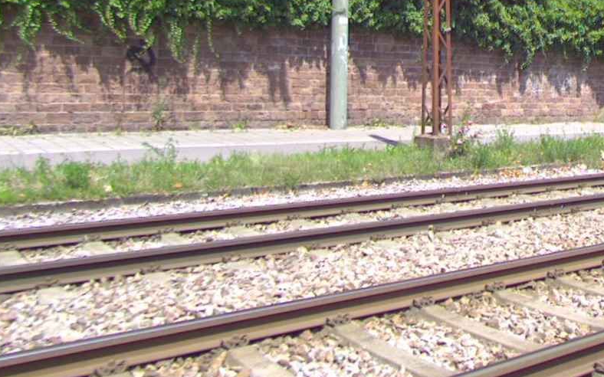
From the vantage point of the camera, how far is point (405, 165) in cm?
1092

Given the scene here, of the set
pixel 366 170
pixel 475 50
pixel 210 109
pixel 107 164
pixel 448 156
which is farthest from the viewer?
pixel 475 50

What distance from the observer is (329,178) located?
10.1 metres

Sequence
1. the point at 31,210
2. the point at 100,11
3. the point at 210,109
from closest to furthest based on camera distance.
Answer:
the point at 31,210 < the point at 100,11 < the point at 210,109

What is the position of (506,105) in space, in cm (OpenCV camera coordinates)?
(528, -203, 1922)

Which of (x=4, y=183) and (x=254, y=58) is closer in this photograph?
(x=4, y=183)

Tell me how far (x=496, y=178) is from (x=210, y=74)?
266 inches

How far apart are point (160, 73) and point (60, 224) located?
7.49 meters

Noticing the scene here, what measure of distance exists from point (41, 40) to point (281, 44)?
452 cm

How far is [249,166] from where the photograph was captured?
10.3m

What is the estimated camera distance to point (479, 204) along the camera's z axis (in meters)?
8.90

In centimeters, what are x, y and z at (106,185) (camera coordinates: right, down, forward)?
(-208, -7, 897)

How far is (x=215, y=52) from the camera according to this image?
1543 cm

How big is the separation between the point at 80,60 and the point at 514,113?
10712 mm

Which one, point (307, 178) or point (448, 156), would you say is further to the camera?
point (448, 156)

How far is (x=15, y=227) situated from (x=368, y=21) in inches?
413

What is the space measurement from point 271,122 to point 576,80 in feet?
31.1

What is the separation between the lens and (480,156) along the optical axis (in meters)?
11.5

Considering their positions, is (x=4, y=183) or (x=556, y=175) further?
(x=556, y=175)

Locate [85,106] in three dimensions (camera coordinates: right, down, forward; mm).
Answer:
(-3764, -1444, 14444)

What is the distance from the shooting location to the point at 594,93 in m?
20.9

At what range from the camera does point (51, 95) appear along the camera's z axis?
46.5 ft

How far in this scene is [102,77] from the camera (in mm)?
14478
